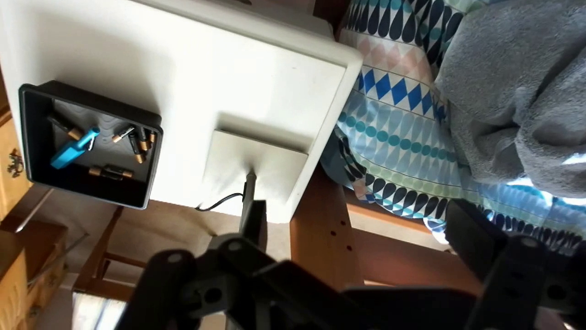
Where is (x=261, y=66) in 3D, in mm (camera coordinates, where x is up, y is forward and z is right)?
(137, 456, -46)

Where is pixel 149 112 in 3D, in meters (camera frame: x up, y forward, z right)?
(0.081, 0.494, -0.215)

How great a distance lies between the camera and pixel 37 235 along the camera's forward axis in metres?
1.475

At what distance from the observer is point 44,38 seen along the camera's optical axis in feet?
1.403

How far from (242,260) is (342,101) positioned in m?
0.410

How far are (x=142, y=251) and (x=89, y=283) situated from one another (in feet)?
1.823

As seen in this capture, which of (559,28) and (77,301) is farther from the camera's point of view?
(77,301)

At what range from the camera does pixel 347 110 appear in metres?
0.547

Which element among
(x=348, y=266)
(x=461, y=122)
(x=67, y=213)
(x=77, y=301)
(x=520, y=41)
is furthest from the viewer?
(x=67, y=213)

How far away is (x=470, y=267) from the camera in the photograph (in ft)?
0.456

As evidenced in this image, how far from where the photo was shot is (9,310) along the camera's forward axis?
100.0cm

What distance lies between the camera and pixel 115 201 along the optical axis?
0.543 meters

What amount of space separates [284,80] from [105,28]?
0.234 m

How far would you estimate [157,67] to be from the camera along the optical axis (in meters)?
0.455

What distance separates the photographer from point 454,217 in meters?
0.152

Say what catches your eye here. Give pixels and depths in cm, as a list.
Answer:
- black tray (92, 183): 54.4 cm
- wooden bed post (322, 229): 63.9 cm

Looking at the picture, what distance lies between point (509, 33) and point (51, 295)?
191.8 cm

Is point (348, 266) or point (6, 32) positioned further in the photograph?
point (348, 266)
